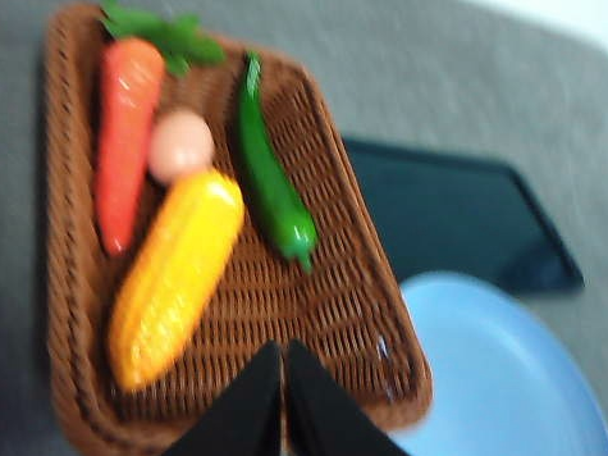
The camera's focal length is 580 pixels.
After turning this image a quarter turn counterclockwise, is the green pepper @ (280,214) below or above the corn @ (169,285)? above
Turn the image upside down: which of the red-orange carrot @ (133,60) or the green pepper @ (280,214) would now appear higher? the green pepper
